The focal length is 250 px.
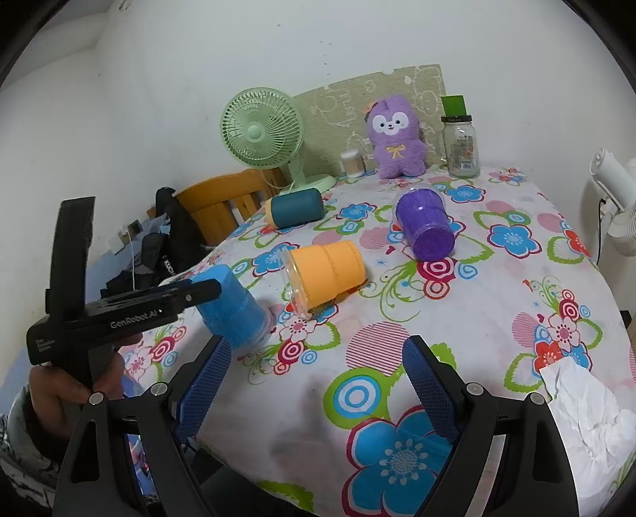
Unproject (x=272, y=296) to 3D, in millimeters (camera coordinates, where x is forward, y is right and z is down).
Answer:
(318, -59, 32)

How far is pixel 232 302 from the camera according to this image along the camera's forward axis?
0.739 feet

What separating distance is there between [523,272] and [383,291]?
168 mm

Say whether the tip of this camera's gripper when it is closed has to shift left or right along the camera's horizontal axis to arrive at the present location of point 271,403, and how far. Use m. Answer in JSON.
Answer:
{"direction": "left", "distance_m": 0.041}

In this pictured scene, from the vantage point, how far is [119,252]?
3.457ft

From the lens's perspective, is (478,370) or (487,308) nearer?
(478,370)

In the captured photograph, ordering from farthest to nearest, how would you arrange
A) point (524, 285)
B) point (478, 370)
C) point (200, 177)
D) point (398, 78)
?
point (200, 177) > point (398, 78) > point (524, 285) > point (478, 370)

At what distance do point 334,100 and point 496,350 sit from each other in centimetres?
69.0

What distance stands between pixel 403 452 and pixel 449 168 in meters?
0.547

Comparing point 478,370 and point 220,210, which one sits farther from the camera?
point 220,210

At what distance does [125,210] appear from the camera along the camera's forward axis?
1.083m

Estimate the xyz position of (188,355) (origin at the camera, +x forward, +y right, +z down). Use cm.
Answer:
(27.1, -16.5, 10.7)

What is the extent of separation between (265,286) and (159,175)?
1.120 meters

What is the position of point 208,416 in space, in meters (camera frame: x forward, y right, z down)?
(0.190, -0.105, 0.139)

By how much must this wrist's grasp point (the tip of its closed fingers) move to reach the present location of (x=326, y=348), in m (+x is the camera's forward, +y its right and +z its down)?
(0.093, 0.008, 0.035)

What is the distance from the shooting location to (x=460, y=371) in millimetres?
155

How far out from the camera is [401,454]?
0.123 metres

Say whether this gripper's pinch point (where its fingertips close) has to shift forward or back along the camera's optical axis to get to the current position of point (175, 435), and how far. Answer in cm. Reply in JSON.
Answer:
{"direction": "back", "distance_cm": 7.6}

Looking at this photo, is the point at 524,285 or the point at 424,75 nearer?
the point at 524,285

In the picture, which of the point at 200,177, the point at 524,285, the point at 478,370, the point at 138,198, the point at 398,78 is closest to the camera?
the point at 478,370

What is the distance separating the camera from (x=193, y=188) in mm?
929

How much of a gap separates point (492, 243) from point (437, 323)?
152 mm

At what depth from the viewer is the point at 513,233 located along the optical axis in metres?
0.253

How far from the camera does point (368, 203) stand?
471mm

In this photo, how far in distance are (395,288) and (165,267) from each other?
993 millimetres

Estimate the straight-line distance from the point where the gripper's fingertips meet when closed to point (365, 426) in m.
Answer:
0.085

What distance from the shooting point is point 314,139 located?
66.7 centimetres
